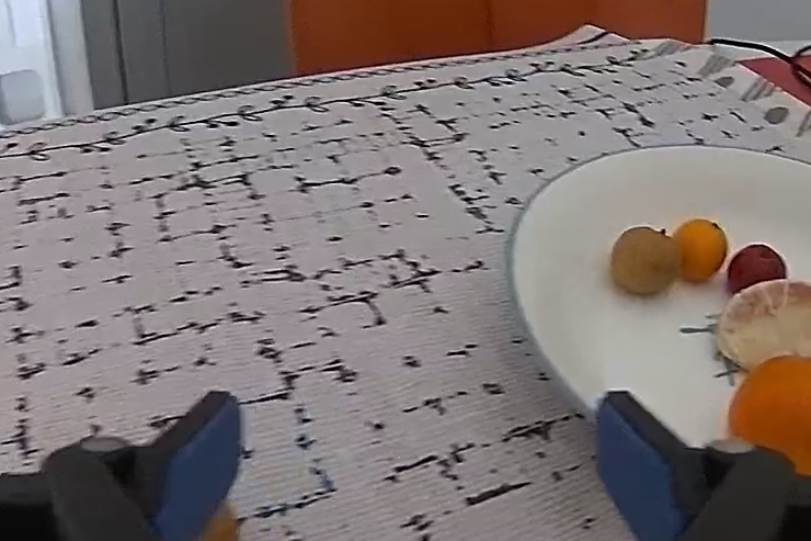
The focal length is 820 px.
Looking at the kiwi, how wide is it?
About 2.7 cm, judging by the image.
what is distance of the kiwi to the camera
Estimated at 30.4 cm.
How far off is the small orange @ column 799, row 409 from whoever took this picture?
The camera is 21.7 cm from the small orange @ column 799, row 409.
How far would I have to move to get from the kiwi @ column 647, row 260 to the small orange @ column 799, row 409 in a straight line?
roughly 9.8 cm
